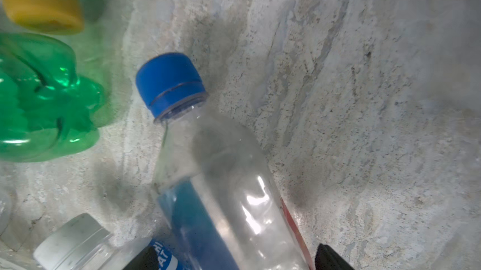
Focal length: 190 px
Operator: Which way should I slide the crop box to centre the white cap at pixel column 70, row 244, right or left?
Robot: left
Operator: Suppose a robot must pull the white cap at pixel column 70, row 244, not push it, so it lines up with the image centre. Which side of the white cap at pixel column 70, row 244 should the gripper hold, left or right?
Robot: right
